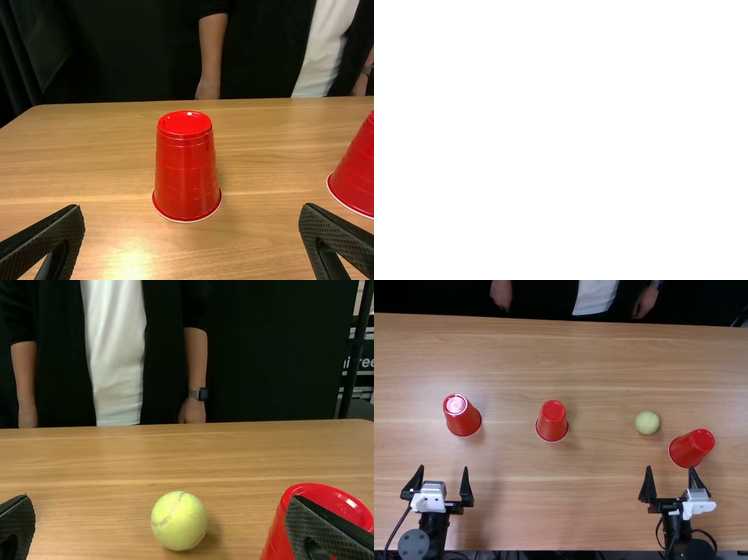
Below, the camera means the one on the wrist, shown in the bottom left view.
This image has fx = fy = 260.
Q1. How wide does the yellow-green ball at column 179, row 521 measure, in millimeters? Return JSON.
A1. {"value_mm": 64}

